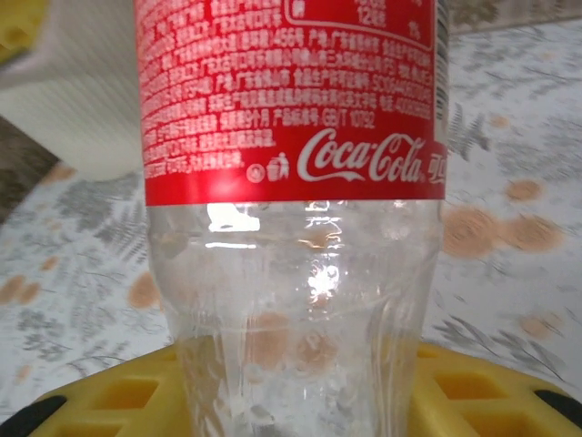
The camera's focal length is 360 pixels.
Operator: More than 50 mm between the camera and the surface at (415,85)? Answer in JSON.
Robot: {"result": true}
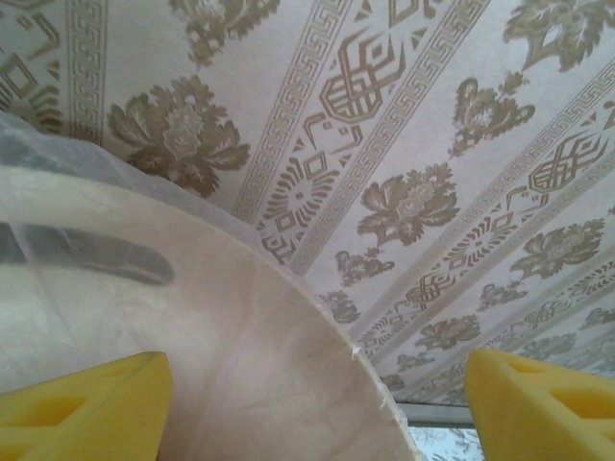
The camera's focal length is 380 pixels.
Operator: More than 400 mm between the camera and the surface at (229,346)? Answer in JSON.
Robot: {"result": false}
